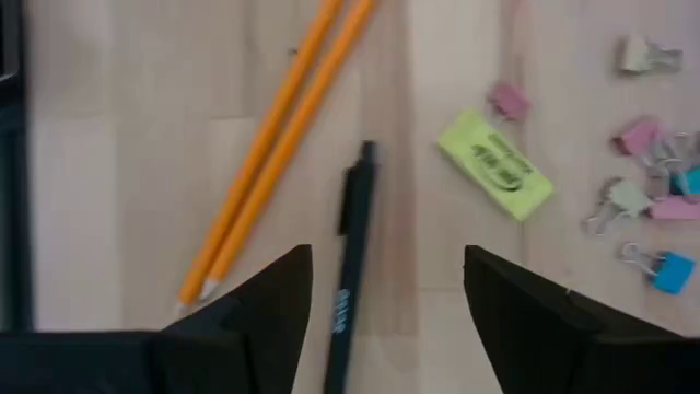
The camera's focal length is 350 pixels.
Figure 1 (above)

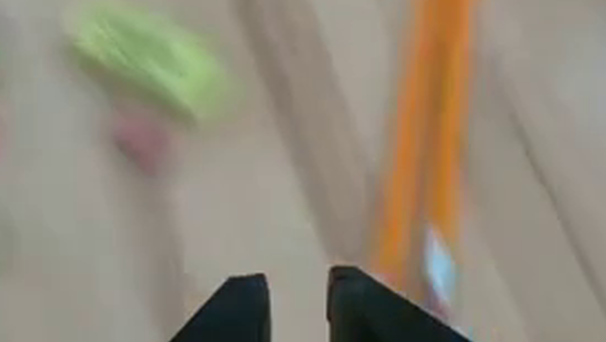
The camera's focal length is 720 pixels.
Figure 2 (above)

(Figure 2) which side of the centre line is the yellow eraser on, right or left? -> Left
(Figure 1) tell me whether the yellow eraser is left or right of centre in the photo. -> Right
